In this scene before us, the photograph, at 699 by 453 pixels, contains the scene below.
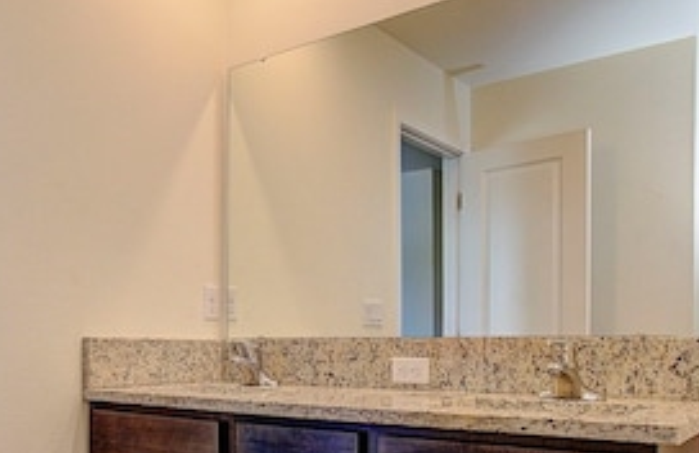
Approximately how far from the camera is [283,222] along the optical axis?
7.91ft

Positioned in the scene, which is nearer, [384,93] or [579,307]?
[579,307]

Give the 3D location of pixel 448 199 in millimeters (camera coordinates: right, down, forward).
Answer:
(272, -63, 2101)

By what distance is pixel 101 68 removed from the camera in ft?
7.06

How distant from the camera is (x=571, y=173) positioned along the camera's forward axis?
191 cm

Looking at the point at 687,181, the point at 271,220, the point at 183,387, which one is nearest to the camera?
the point at 687,181

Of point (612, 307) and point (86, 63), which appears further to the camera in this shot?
point (86, 63)

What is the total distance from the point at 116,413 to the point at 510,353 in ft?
3.51

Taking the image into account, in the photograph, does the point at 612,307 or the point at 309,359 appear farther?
the point at 309,359

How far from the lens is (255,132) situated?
2483mm

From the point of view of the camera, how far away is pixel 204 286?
7.80ft

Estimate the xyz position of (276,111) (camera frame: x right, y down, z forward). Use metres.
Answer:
(-0.25, -0.36, 2.47)

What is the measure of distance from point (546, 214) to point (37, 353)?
1389 millimetres

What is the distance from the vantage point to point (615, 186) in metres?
1.82

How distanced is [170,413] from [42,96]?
0.93 metres

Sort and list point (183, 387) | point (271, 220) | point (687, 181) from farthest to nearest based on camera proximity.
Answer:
1. point (271, 220)
2. point (183, 387)
3. point (687, 181)

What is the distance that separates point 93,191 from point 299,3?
0.91 m

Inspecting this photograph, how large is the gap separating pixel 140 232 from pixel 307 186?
569 millimetres

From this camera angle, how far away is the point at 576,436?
1.20 metres

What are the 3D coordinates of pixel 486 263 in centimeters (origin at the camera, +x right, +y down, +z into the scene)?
(37, 11, 199)

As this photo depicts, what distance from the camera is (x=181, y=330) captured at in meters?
2.27

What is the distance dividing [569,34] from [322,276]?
3.13ft

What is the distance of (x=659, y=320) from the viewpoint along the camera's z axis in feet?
5.52
